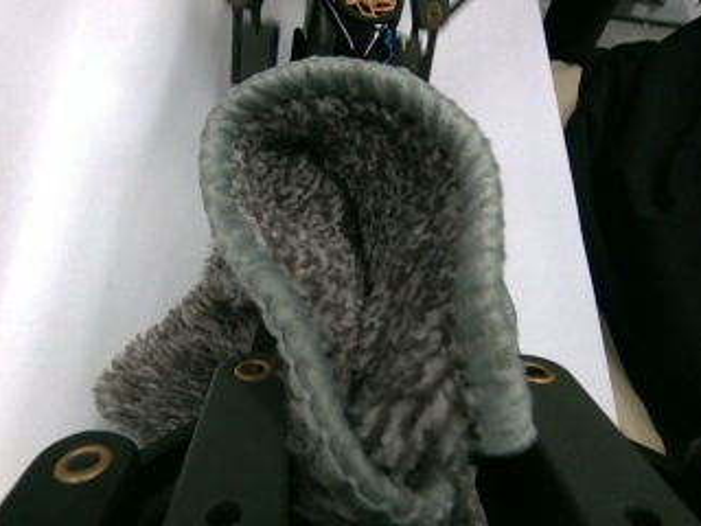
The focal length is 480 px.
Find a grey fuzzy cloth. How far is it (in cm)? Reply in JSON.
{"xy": [349, 176], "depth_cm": 9.7}
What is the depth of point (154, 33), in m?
0.219
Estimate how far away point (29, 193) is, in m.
0.187
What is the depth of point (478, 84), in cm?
22.6
